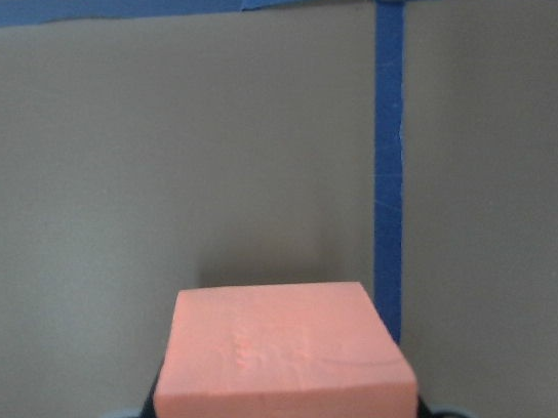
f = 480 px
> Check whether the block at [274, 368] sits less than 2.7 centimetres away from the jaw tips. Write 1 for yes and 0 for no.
0
